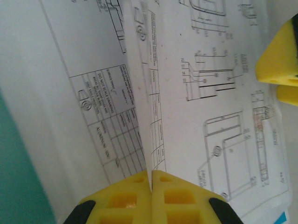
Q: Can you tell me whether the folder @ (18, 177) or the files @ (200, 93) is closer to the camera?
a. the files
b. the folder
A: b.
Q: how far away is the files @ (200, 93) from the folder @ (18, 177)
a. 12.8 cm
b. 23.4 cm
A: a.
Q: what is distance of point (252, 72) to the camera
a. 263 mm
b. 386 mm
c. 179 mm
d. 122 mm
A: c.
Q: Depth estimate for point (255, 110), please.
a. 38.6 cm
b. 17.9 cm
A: b.
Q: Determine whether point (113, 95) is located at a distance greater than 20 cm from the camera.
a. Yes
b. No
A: b.
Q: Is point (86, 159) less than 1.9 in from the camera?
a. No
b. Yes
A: a.
